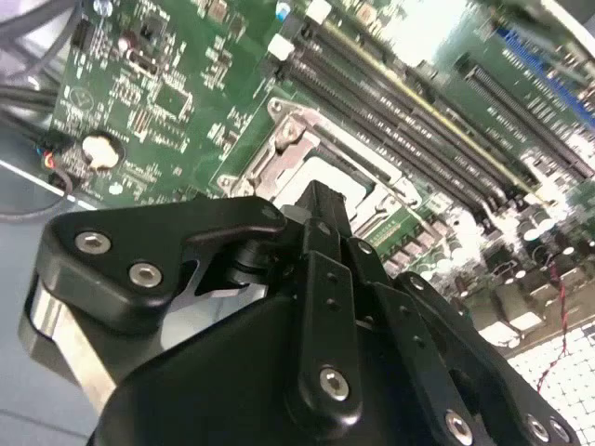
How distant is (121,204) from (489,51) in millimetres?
222

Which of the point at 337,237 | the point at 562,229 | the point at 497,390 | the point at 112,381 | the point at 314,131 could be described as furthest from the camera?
the point at 562,229

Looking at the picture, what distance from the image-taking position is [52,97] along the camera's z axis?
207mm

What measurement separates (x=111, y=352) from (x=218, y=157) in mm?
155

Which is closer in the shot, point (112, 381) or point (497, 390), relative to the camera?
point (112, 381)

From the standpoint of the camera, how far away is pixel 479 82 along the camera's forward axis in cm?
16.1

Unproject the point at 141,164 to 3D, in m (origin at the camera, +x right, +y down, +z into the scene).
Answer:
(-0.091, -0.033, 0.216)

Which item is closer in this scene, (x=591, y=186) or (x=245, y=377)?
(x=245, y=377)

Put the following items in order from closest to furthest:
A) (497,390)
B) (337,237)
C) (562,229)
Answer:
(497,390) → (337,237) → (562,229)

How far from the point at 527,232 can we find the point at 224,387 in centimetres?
21.2

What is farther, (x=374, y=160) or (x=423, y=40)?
(x=374, y=160)

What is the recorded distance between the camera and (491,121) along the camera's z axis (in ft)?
0.597

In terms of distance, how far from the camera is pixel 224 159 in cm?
20.9

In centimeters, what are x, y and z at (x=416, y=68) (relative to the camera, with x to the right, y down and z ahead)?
(5.6, -7.1, 16.9)

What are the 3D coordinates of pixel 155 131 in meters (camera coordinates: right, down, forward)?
(-0.077, -0.049, 0.201)

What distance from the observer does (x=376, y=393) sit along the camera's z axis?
0.240 ft

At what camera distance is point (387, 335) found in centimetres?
8.6

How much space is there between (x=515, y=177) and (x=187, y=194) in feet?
0.613

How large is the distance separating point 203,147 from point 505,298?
21.7cm

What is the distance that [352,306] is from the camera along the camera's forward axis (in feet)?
0.282

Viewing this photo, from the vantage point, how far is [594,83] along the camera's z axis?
0.354 ft

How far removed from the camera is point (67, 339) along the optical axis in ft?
0.230

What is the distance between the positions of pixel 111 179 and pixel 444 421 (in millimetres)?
221
